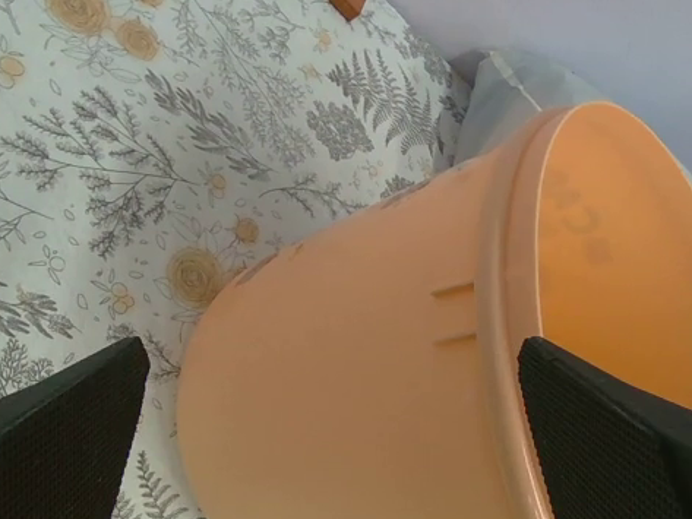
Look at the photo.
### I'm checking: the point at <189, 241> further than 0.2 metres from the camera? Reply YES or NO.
YES

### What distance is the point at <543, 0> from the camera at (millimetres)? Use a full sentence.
The camera is separated from the point at <543, 0> by 601 millimetres.

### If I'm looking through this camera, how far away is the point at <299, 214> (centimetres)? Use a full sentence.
From the lens, the point at <299, 214> is about 47.2 centimetres away.

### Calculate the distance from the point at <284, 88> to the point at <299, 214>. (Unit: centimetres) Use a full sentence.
Measured in 3D, the distance from the point at <284, 88> to the point at <299, 214> is 10.3 centimetres.

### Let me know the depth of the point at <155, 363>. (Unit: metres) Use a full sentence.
The distance from the camera to the point at <155, 363> is 0.363 metres.

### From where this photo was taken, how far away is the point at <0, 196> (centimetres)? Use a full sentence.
The depth of the point at <0, 196> is 32.5 centimetres.

